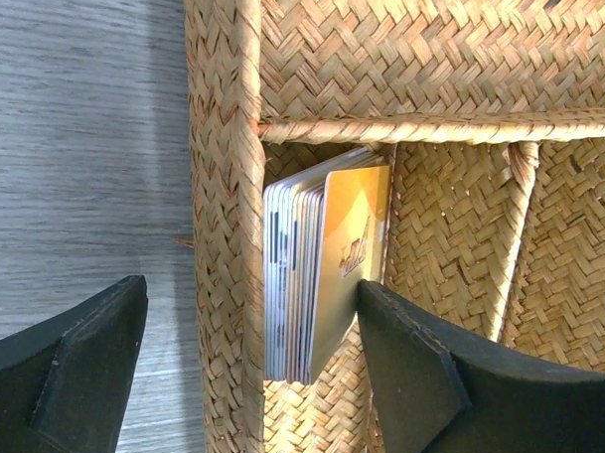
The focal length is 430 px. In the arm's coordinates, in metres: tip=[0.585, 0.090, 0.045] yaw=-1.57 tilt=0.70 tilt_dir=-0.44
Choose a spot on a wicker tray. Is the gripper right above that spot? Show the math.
Wicker tray: at (533, 232)
Going straight down, the gripper lands at: (248, 282)
Offset right in the image ≈ 0.123 m
Offset up in the image ≈ 0.009 m
Image right, in the arm's axes = (cos(yaw), sin(yaw)) = (cos(-1.57), sin(-1.57)) = (0.001, -1.000)
Image up, in the arm's axes = (-sin(yaw), cos(yaw)) = (1.000, 0.001)
Move = offset right × image right + offset up × image up = 0.123 × (0.001, -1.000) + 0.009 × (1.000, 0.001) = (0.009, -0.123) m
Goal = tip + move = (0.585, 0.090) + (0.009, -0.123) = (0.594, -0.033) m
Length of the move = √(0.009² + (-0.123)²) = 0.123 m
Lined up (within 0.02 m)? 0.123 ≥ 0.02, so no
